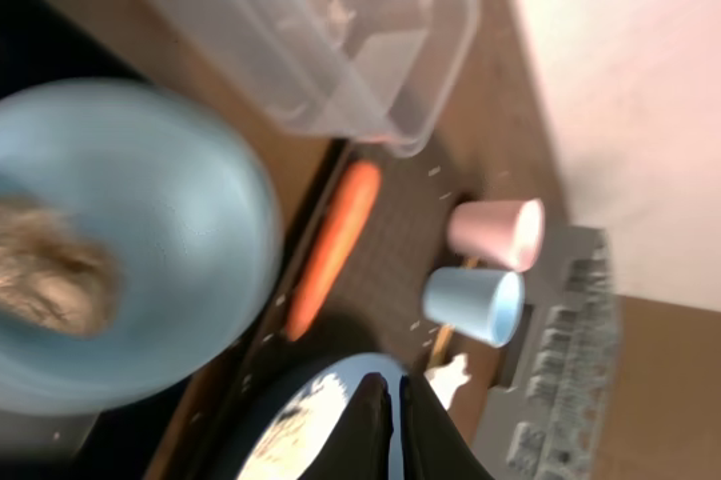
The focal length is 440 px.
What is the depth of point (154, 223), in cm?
20.5
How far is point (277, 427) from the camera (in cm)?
31.6
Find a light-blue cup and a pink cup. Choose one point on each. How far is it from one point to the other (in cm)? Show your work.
Light-blue cup: pixel (473, 298), depth ≈ 42.2 cm
Pink cup: pixel (496, 231), depth ≈ 44.5 cm
Gap across the image ≈ 7.1 cm
Depth gap = 44.5 − 42.2 = 2.3 cm
Straight-line distance = √(gap across the image² + depth gap²) = √(7.1² + 2.3²) = 7.5 cm
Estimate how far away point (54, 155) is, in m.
0.177
